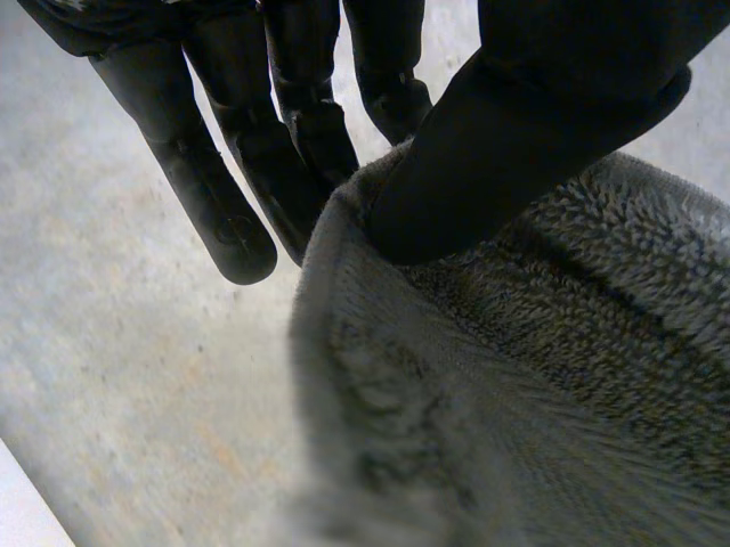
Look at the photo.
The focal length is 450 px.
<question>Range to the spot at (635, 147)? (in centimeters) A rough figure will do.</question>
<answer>about 86 centimeters</answer>
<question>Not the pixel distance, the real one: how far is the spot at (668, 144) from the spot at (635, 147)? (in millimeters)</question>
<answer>about 66 millimeters</answer>
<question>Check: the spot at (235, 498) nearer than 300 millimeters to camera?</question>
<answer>no</answer>
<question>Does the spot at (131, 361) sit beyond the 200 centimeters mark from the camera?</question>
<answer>no</answer>
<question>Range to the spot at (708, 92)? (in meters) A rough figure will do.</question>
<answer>about 0.91 meters</answer>
